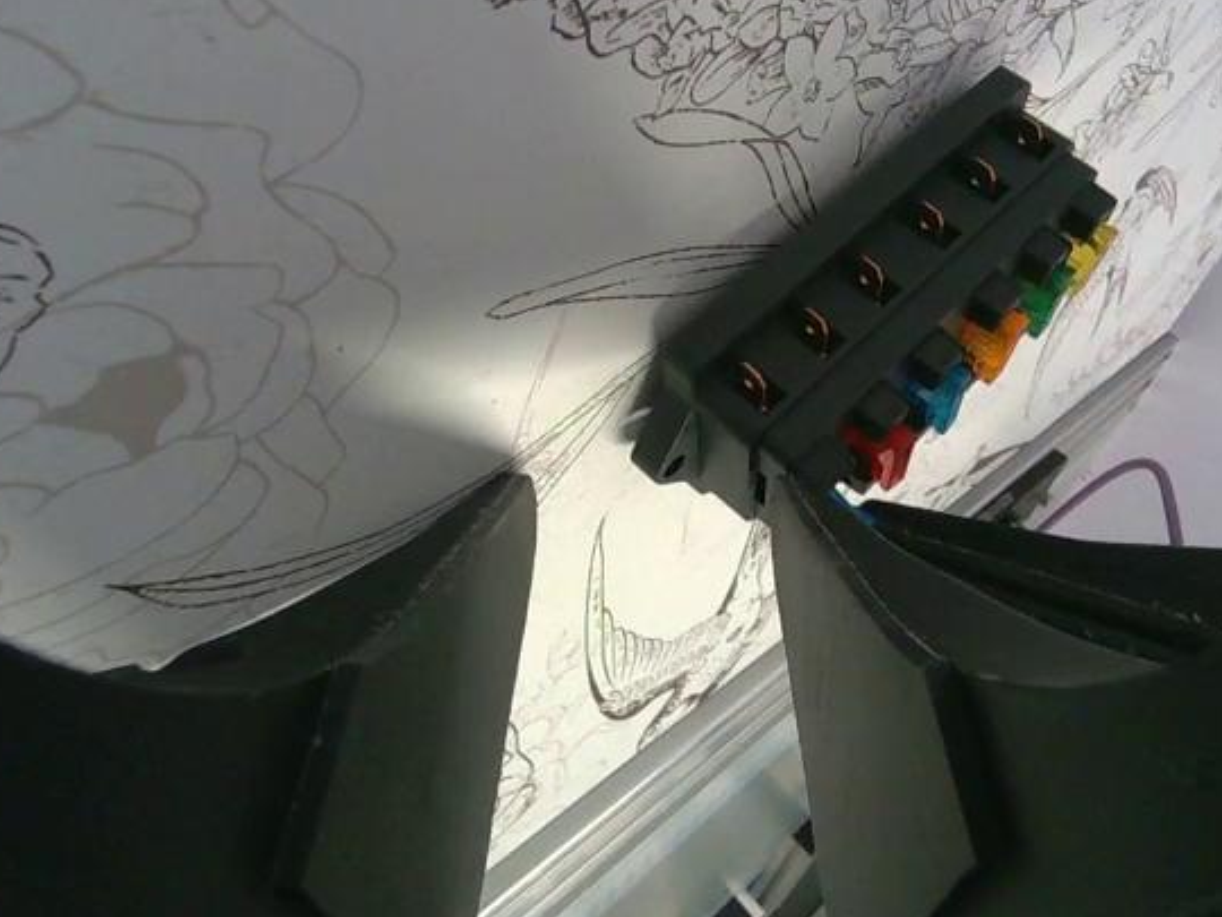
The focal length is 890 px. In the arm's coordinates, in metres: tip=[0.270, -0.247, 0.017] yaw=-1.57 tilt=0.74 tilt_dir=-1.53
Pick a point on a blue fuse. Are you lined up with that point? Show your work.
Blue fuse: at (937, 401)
Spot straight below the gripper: (568, 443)
Error right in the picture ≈ 0.057 m
Error up in the picture ≈ -0.002 m
Picture right, in the arm's axes = (cos(yaw), sin(yaw)) = (cos(-1.57), sin(-1.57)) = (0.001, -1.000)
Picture up, in the arm's axes = (-sin(yaw), cos(yaw)) = (1.000, 0.001)
Move = error right · picture right + error up · picture up = 0.057 · (0.001, -1.000) + (-0.002) · (1.000, 0.001) = (-0.002, -0.057) m
Target = tip + move = (0.270, -0.247) + (-0.002, -0.057) = (0.268, -0.304) m
Length of the move = √((-0.002)² + (-0.057)²) = 0.057 m
Lined up (within 0.02 m)? 0.057 ≥ 0.02, so no
